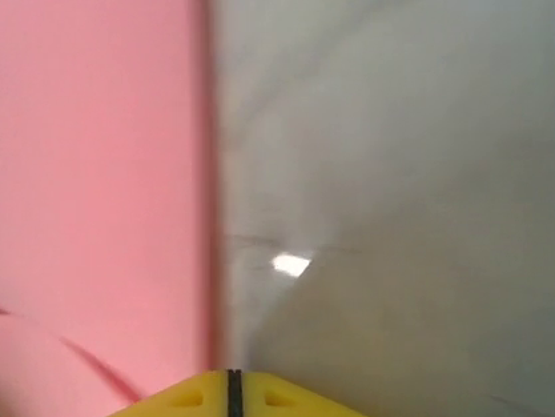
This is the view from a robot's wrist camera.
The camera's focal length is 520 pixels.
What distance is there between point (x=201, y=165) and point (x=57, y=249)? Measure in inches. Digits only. 2.2
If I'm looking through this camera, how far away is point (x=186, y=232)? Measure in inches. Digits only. 3.7
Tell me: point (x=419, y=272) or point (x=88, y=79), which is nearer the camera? point (x=419, y=272)
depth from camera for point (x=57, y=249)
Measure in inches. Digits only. 4.8
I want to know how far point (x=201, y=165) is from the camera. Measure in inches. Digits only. 3.4
